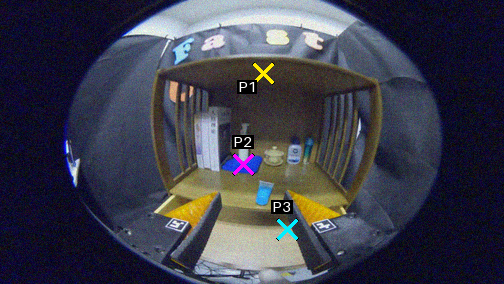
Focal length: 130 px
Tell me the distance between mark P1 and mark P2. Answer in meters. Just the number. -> 0.388
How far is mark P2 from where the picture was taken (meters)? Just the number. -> 0.509
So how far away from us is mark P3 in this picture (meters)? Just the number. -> 0.293
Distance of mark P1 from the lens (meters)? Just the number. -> 0.280
